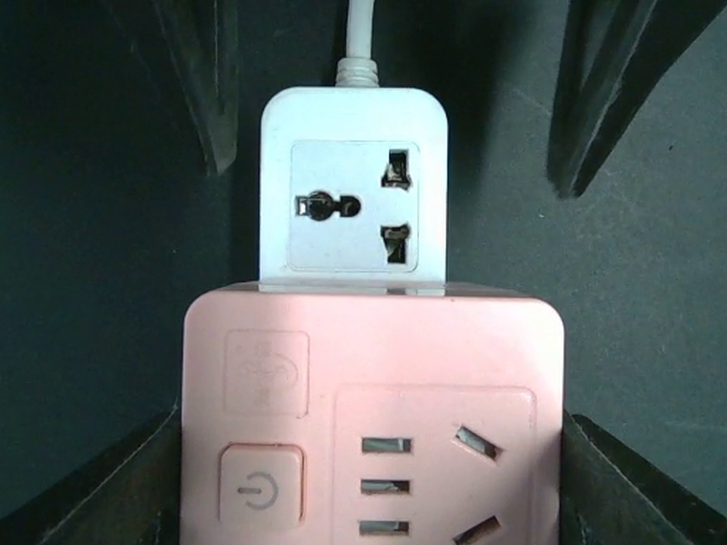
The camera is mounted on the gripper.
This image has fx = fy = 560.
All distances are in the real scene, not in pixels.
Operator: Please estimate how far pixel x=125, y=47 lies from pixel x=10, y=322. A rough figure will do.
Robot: Approximately 10cm.
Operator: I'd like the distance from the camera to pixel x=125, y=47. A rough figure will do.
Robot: Maybe 17cm.
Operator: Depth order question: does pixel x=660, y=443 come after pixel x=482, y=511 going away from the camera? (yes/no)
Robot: yes
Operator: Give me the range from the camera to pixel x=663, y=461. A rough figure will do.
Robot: Around 18cm.
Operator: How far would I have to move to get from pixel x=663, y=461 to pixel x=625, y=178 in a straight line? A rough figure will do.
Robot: Close to 9cm.
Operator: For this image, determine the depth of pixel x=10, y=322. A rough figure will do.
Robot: 18cm from the camera.
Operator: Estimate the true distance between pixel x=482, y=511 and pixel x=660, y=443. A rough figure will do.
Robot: It comes to 12cm.
